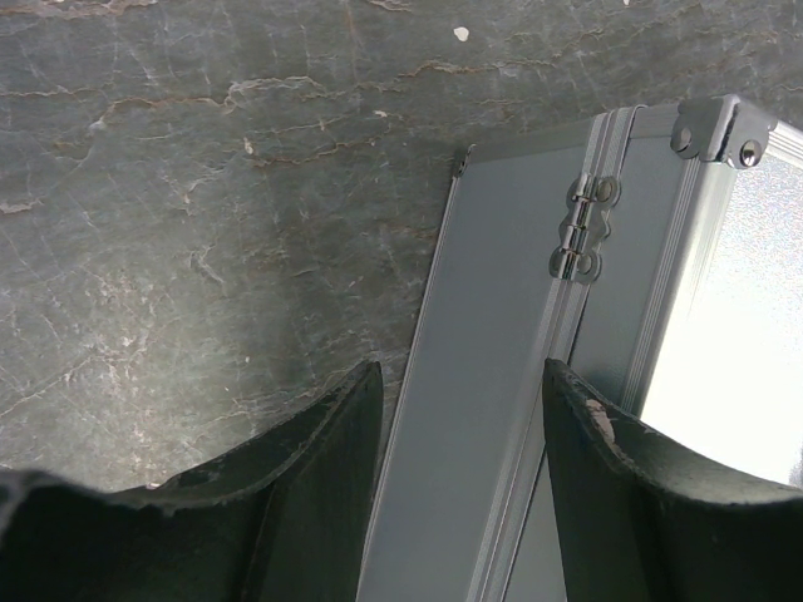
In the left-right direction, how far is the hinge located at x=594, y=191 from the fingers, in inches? 1.5 in to the right
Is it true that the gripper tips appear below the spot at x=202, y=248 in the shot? Yes
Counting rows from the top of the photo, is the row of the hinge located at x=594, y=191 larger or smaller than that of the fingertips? Smaller
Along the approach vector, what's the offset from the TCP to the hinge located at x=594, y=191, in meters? Approx. 0.041 m
